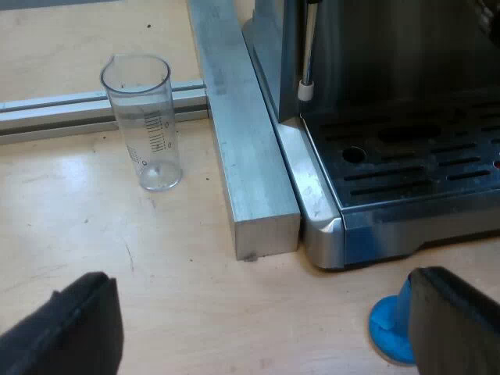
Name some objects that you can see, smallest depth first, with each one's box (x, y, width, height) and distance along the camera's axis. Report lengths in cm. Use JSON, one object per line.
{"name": "blue plastic tamper", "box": [369, 277, 46, 88], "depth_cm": 33.1}
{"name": "rectangular metal bar", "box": [188, 0, 112, 259], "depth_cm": 35.2}
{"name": "clear plastic measuring cup", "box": [101, 55, 80, 136], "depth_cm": 39.5}
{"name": "silver espresso machine", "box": [243, 0, 257, 270], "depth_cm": 41.4}
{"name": "rectangular metal bar", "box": [0, 84, 208, 52], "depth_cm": 46.5}

